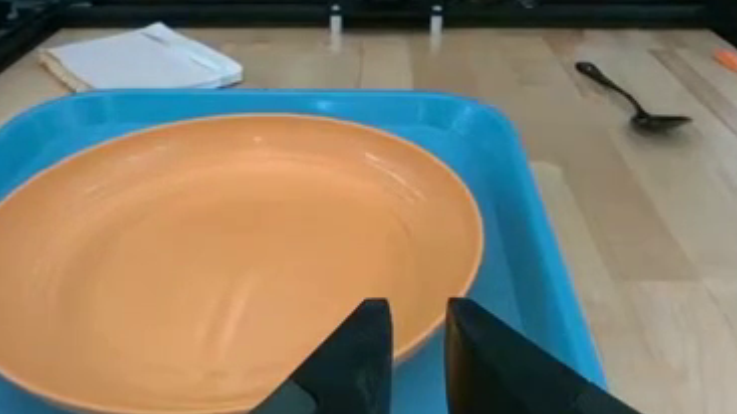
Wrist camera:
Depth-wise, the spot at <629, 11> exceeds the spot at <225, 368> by 43.9 cm.
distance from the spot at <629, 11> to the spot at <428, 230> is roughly 50.3 cm
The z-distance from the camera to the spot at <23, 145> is 44.4 cm.
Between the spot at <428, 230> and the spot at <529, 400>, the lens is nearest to the spot at <529, 400>.
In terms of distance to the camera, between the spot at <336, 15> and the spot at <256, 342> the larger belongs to the spot at <336, 15>.
